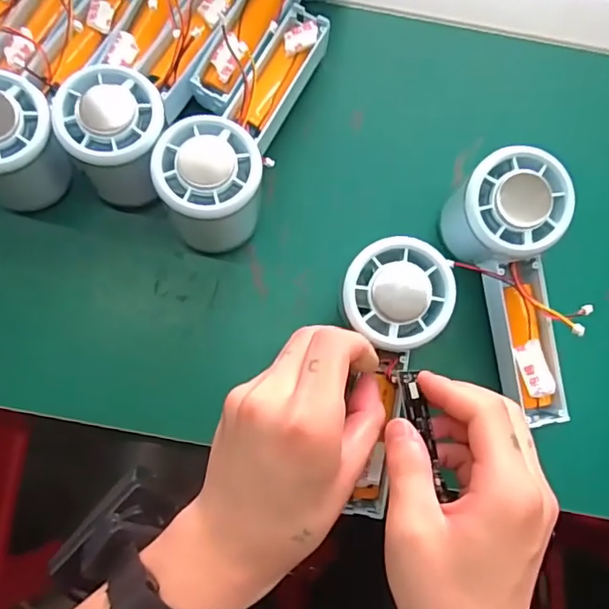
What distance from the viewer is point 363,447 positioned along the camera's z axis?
266mm

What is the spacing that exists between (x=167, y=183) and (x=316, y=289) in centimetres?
10.8

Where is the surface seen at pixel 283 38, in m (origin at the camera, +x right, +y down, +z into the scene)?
(-0.013, -0.157, 0.337)

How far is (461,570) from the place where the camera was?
0.22 metres

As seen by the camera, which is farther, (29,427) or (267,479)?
(29,427)

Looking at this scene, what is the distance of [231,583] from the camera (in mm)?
240

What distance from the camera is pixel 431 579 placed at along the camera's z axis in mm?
224

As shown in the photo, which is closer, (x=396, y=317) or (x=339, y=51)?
(x=396, y=317)

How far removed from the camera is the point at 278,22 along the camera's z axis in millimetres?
330

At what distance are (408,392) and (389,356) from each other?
0.082 ft

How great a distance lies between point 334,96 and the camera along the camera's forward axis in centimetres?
36.8

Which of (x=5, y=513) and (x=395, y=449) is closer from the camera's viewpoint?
(x=395, y=449)

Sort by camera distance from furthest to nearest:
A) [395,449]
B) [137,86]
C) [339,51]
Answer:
[339,51]
[137,86]
[395,449]

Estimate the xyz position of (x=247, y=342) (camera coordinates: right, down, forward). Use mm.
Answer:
(-36, 24, 334)

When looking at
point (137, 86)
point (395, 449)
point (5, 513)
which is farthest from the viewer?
point (5, 513)

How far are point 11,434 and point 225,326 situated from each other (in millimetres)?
352

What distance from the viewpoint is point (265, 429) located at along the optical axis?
23.0 cm

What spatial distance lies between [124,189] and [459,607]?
28.2 centimetres

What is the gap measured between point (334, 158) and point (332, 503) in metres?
0.22

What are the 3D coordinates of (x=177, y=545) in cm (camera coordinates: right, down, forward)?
(-6.3, 11.9, 25.6)

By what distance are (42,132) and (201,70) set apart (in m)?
0.10

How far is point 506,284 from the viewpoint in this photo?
307 millimetres

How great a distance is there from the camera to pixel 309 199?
0.35m
